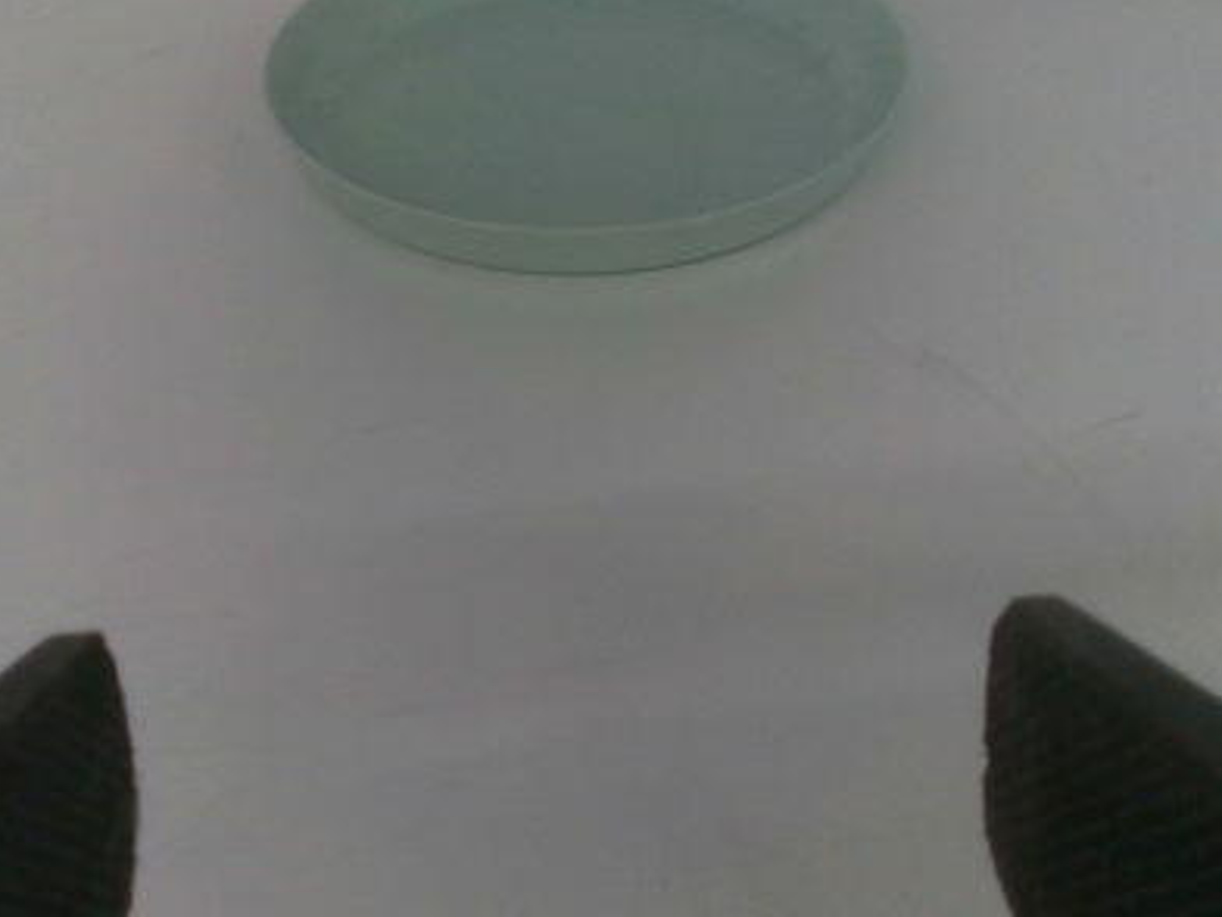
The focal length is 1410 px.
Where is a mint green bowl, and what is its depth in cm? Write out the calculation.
Position in the image: (581, 92)
Edges: (269, 95), (899, 95)
Apparent size = 899 - 269 = 630 px
Real size ≈ 18.3 cm
Distance from the camera = focal length * real size / apparent size = 1410 * 18.3 / 630 = 41.0 cm
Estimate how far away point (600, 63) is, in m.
0.443
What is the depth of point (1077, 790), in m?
0.101
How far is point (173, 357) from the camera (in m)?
0.346
